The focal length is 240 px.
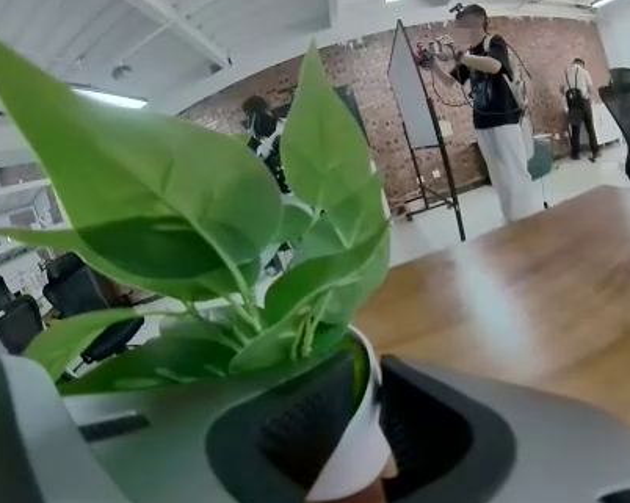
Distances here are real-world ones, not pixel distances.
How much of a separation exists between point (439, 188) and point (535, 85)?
2453mm

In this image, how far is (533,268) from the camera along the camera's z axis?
0.704ft

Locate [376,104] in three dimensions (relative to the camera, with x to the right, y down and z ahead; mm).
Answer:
(753, -1943, 2690)

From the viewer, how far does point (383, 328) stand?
25.9 cm

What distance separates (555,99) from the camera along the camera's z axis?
83.22 inches

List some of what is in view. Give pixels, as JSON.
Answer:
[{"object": "potted flower", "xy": [354, 425]}]

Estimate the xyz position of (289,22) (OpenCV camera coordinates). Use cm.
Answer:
(-49.4, -295.0, 235.0)

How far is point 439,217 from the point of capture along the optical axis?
2.393m

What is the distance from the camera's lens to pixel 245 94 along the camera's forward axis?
2.849 meters

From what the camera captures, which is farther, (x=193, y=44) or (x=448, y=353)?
(x=193, y=44)

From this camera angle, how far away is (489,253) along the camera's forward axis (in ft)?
0.939

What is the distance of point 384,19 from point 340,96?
1659 millimetres

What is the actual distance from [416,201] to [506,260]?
2869 millimetres

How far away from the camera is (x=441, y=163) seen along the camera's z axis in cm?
280.4

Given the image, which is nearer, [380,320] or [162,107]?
[380,320]

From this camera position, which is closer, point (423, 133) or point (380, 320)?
point (380, 320)

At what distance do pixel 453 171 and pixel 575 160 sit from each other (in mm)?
2241

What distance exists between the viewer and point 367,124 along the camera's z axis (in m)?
2.795
